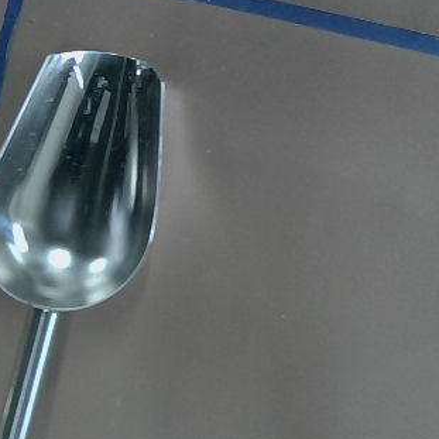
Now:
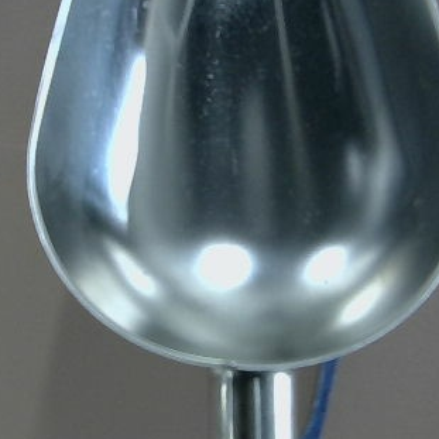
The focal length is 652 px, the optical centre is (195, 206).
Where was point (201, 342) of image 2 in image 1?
moved
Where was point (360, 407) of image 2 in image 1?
out of view
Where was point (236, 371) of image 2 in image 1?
on the gripper
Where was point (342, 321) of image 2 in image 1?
moved
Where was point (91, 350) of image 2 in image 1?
out of view
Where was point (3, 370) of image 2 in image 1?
out of view
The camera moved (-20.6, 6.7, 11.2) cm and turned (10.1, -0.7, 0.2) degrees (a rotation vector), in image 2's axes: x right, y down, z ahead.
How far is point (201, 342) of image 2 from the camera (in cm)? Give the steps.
In image 1: it moved, so can't triangulate
Estimated depth ≈ 13.3 cm
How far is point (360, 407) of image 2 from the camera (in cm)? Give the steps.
In image 1: out of view, so can't triangulate
Estimated depth ≈ 27.4 cm
